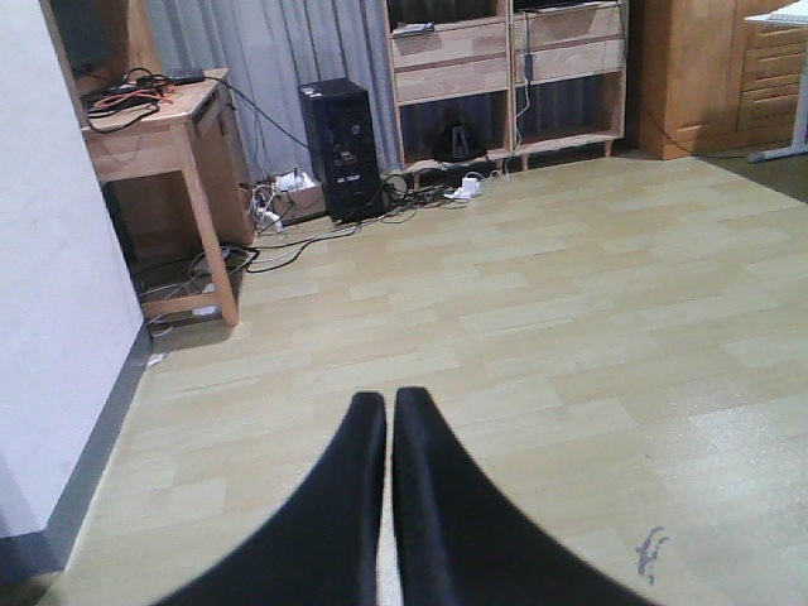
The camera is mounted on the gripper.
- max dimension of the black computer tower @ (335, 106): 0.68 m.
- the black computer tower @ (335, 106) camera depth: 2.70 m.
